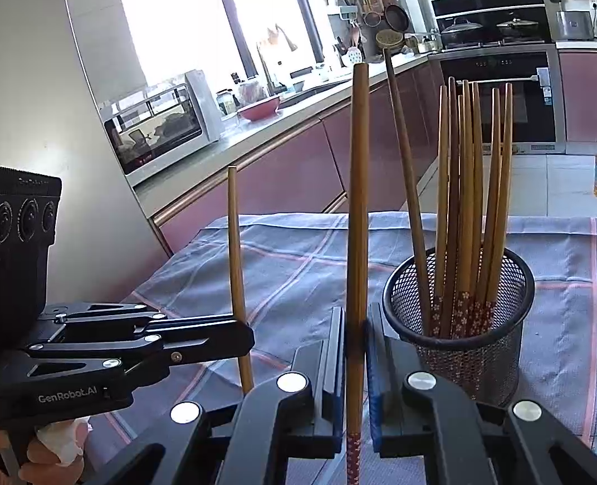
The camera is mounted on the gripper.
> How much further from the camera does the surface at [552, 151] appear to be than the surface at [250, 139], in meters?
~0.83 m
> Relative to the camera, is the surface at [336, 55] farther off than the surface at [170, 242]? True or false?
True
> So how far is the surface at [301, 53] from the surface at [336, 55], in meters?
~0.24 m
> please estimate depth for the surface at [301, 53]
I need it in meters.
~2.09 m
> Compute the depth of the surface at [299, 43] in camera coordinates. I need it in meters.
~2.06 m
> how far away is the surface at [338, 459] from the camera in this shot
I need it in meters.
~0.20 m
